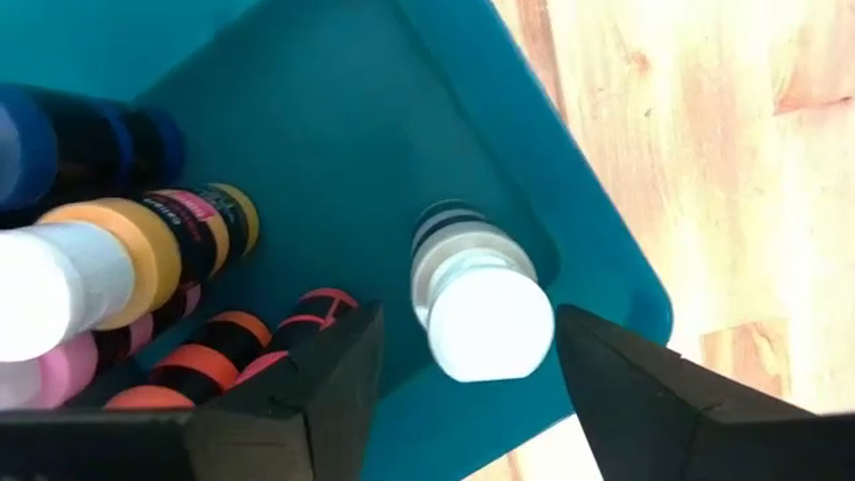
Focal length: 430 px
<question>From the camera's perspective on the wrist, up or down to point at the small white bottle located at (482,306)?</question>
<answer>Up</answer>
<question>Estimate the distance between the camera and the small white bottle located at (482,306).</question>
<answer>90mm</answer>
